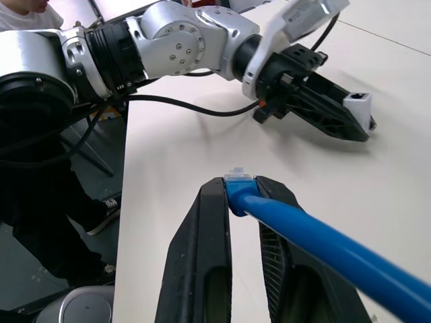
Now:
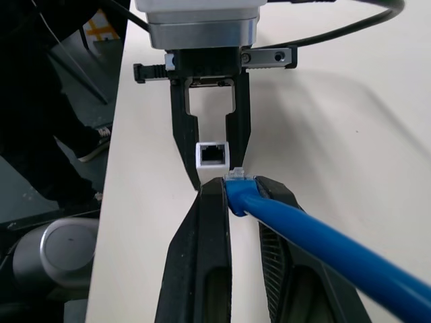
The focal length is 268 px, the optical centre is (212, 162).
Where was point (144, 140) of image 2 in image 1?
[150, 202]
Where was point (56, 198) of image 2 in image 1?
[66, 277]
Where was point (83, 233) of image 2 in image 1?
[98, 301]
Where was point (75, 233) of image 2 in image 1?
[91, 300]
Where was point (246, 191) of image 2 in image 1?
on the gripper
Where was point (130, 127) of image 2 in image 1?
[138, 193]
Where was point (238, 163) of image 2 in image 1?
hidden
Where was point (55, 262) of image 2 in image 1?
out of view
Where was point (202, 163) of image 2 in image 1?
hidden
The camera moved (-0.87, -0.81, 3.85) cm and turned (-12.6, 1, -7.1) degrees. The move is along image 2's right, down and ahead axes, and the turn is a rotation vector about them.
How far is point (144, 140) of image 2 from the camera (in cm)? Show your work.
Same point in image 1: (150, 202)
Lens distortion: small
With the camera's turn undone = (150, 202) rotated by (12.6, -1, 7.1) degrees = (145, 135)
Shift in y = 135 - 140 = -5 px, too small to triangulate
Depth ~ 22.2 cm
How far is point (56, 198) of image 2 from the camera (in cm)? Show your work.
Same point in image 1: (66, 277)
Lens distortion: small
With the camera's turn undone = (66, 277) rotated by (12.6, -1, 7.1) degrees = (60, 195)
Shift in x = 60 - 56 = 4 px, too small to triangulate
Depth ~ 94.8 cm
